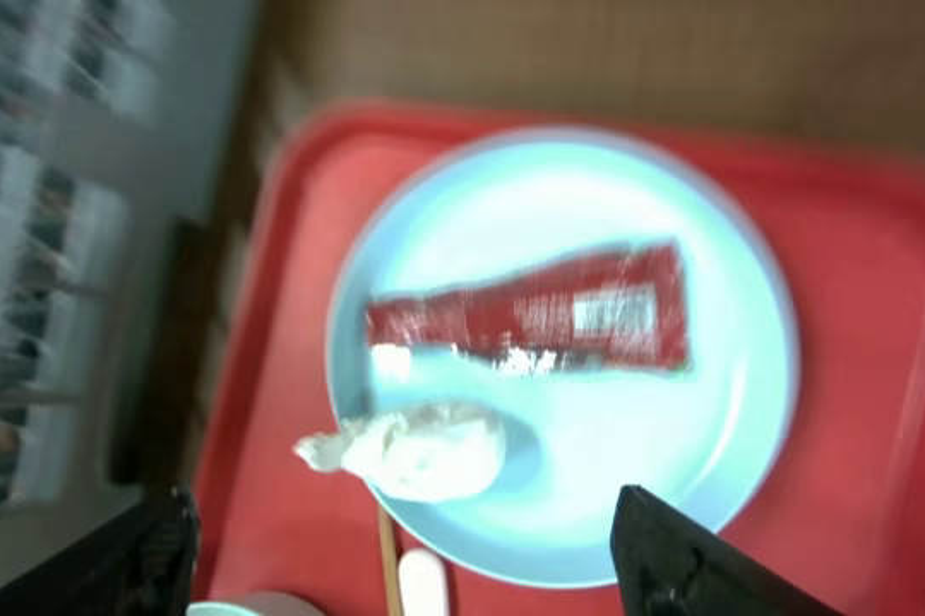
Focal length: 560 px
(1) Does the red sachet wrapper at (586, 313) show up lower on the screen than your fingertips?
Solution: No.
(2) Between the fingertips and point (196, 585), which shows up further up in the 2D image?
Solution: The fingertips.
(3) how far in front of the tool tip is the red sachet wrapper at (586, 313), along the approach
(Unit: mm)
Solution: 135
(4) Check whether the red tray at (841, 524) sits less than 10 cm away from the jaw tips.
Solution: No.
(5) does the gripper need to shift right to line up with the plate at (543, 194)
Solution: Yes.
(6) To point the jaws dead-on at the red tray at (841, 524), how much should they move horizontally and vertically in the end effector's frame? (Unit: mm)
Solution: right 164, down 89
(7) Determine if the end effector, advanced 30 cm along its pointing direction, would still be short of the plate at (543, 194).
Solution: No.
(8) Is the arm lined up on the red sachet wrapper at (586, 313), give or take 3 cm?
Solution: No.
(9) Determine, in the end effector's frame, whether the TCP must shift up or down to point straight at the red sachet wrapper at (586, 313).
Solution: down
